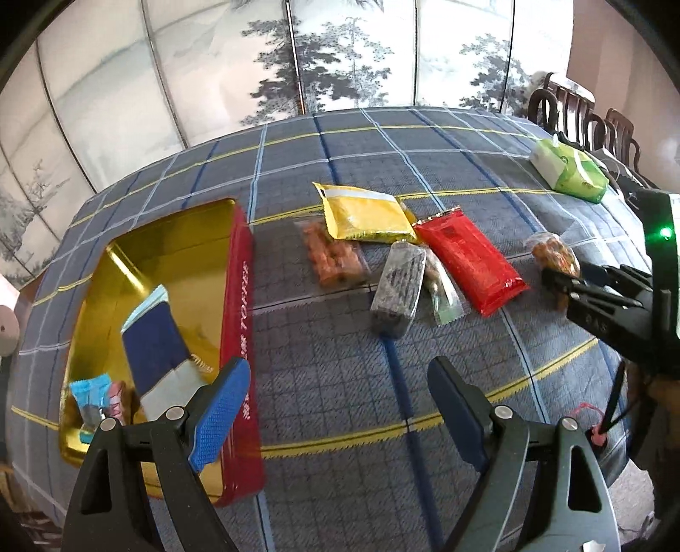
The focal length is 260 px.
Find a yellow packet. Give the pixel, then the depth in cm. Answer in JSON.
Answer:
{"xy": [366, 212], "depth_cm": 21.9}

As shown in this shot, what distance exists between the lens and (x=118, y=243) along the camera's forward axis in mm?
209

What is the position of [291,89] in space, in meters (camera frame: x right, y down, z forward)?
(-0.170, -0.712, 0.727)

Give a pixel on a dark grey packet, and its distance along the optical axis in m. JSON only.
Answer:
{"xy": [400, 289], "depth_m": 0.162}

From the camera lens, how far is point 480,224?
24.0cm

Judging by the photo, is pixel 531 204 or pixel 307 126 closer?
pixel 531 204

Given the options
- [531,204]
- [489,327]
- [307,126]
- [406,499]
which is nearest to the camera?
[406,499]

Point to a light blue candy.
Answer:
(92, 395)

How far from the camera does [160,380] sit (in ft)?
0.432

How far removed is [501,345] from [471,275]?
60mm

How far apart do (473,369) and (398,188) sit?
21.1 cm

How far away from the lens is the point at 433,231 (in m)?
0.221

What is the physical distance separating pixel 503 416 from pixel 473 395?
1.5 cm

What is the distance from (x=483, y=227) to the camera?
0.782 feet

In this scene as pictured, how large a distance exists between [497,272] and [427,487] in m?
0.171

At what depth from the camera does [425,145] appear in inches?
13.75

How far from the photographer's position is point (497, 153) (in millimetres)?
339

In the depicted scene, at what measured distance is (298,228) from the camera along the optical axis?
251 mm

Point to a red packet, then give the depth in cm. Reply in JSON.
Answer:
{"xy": [468, 259], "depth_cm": 20.0}

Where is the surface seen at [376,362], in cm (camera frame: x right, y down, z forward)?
(2.5, 5.0, 17.1)

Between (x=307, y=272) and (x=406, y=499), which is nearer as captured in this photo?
(x=406, y=499)

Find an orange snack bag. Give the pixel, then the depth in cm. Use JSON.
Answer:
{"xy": [336, 259], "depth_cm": 20.2}
